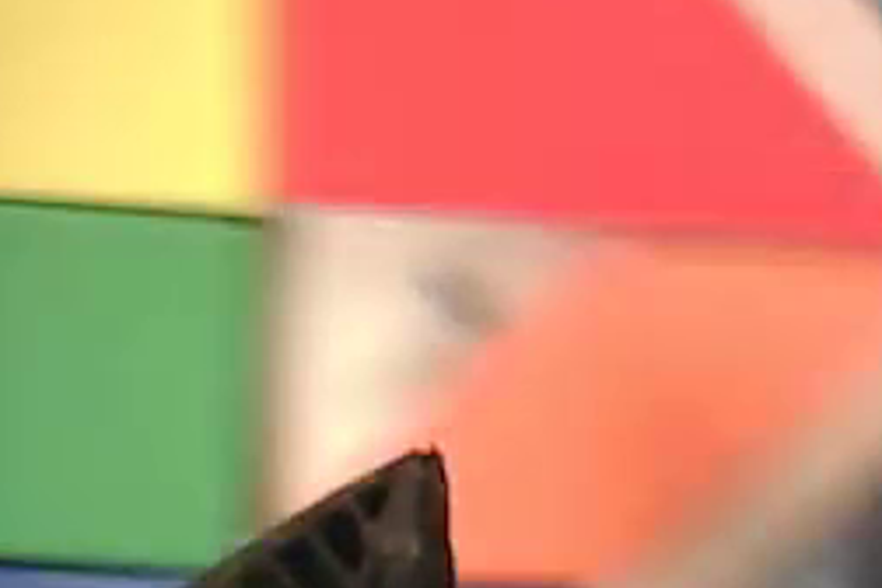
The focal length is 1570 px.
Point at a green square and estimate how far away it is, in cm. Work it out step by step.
Location: (71, 348)
Endpoints: (64, 561), (76, 208)
Size in pixels = √((76 - 64)² + (561 - 208)²) = 353 px
Real size ≈ 3.6 cm
Depth = focal length × real size / size in pixels = 1570 × 3.6 / 353 = 16.0 cm
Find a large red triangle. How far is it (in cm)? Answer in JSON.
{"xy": [509, 47], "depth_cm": 15.9}
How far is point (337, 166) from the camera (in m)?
0.16
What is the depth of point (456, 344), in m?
0.16
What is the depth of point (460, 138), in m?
0.16
